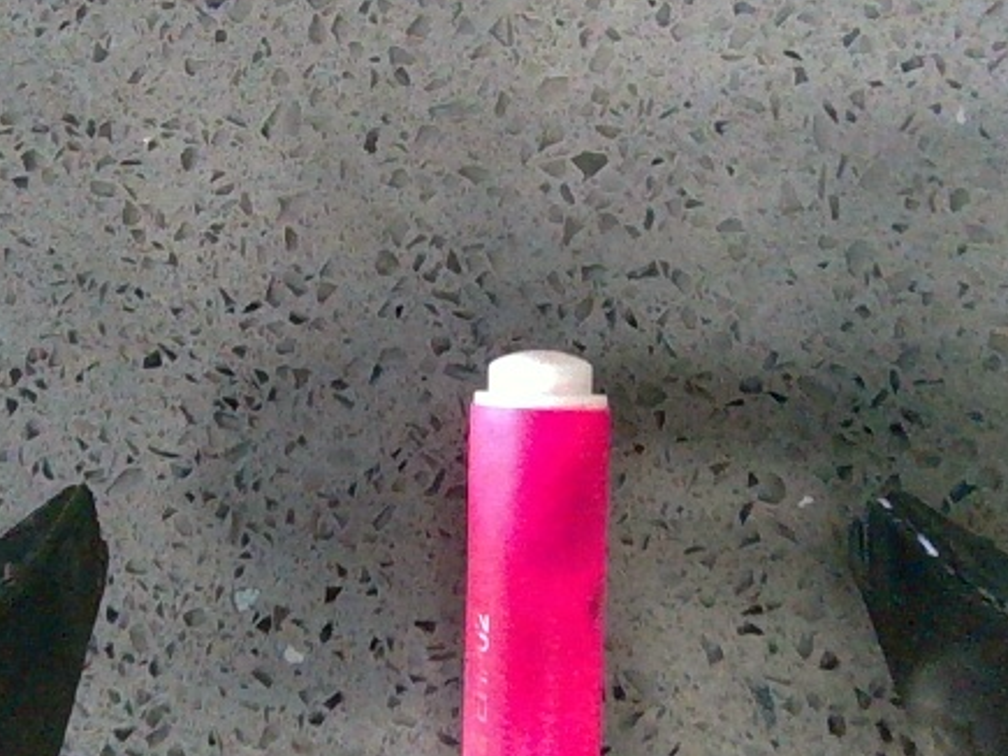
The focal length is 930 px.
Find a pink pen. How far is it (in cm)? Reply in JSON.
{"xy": [538, 673], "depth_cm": 9.5}
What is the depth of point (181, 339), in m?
0.117
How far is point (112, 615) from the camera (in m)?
0.116
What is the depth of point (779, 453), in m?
0.106
